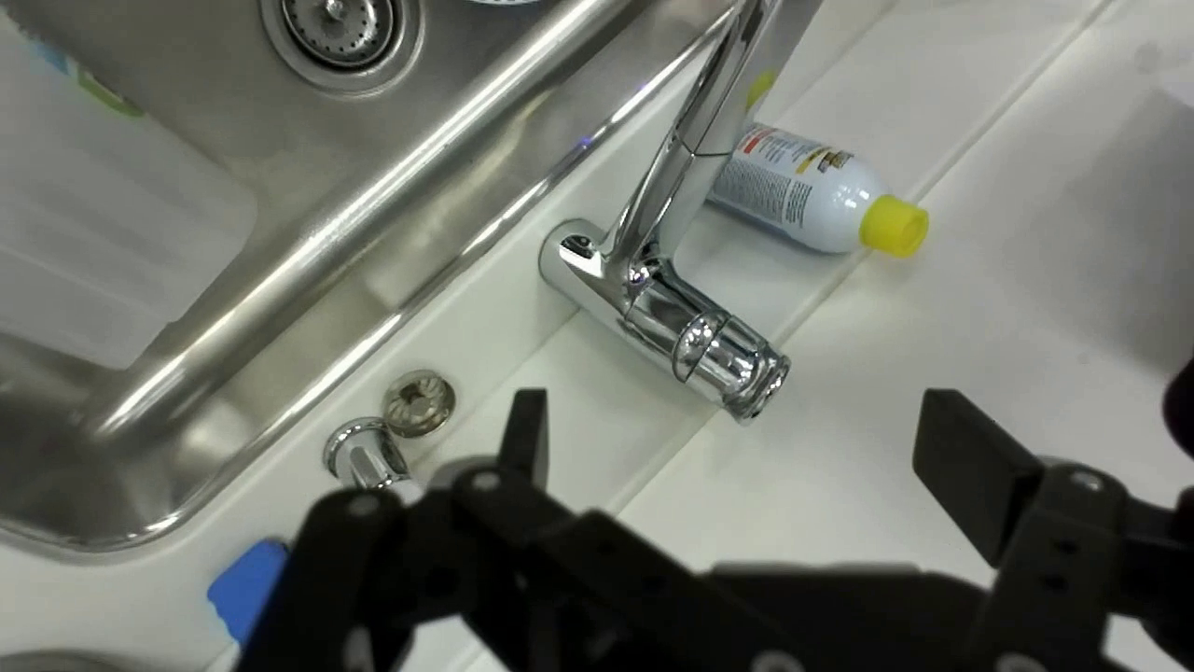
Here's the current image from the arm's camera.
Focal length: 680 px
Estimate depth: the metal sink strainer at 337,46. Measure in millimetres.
511 mm
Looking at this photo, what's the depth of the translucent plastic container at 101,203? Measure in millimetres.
410 mm
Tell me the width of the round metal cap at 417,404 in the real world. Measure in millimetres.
52 mm
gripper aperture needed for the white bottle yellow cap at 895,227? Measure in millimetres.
40 mm
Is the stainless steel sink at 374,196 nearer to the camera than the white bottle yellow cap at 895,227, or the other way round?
the white bottle yellow cap
